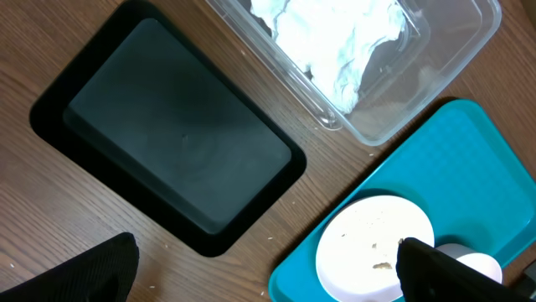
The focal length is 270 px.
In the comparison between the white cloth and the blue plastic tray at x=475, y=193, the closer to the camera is the white cloth.
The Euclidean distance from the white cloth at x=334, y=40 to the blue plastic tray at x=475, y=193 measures 33.5 centimetres.
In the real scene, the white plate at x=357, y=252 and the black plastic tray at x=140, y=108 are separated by 36.8 centimetres, point to point.
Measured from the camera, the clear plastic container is 34.2 centimetres away.
